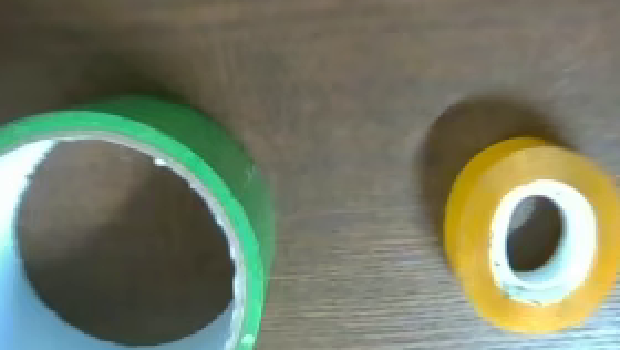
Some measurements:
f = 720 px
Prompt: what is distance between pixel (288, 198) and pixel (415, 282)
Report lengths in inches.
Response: 1.9 inches

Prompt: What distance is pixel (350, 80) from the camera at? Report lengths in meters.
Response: 0.222 meters

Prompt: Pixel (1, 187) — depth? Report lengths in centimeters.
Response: 20.4 centimeters

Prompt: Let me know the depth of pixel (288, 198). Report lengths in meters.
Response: 0.229 meters

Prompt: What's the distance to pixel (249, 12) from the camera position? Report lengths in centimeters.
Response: 21.8 centimeters

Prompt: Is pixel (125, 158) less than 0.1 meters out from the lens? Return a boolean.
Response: false

